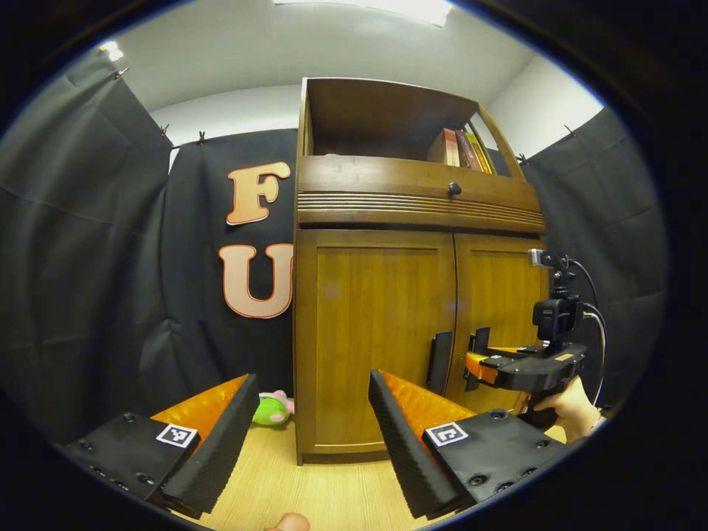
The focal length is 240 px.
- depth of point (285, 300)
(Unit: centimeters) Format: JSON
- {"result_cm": 89.7}
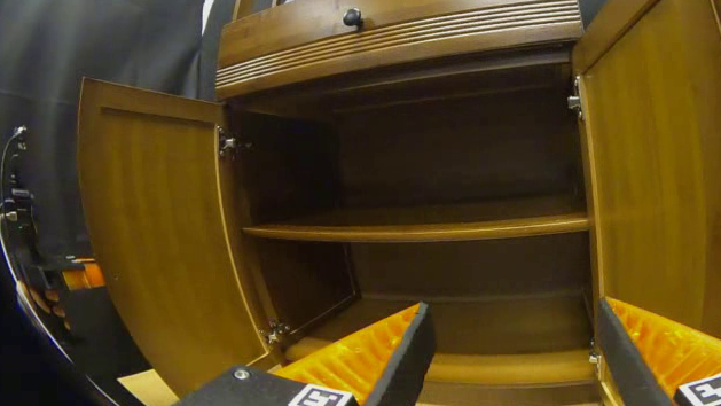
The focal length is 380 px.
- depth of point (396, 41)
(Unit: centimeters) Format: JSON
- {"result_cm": 41.2}
